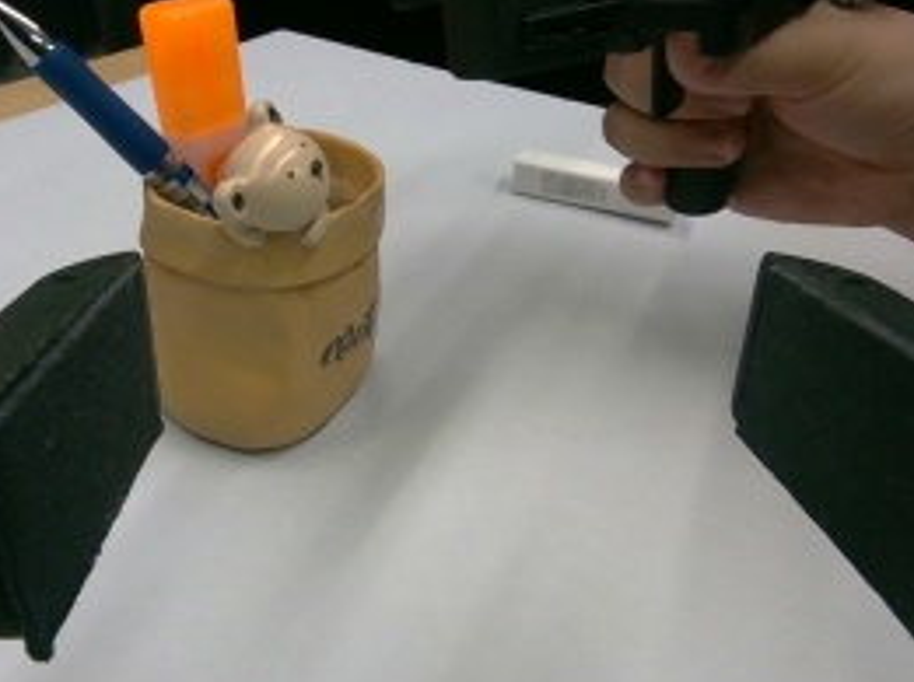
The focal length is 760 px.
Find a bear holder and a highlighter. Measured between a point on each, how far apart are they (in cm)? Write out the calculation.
Bear holder: pixel (264, 295), depth ≈ 21.1 cm
Highlighter: pixel (190, 43), depth ≈ 20.9 cm
Gap in the image plane ≈ 7.2 cm
Depth gap = 21.1 − 20.9 = 0.2 cm
Total distance = √(gap in the image plane² + depth gap²) = √(7.2² + 0.2²) = 7.2 cm
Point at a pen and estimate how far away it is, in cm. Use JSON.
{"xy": [54, 61], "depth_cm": 19.0}
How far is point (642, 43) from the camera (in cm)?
19.8
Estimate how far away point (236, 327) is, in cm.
21.7
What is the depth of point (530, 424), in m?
0.27
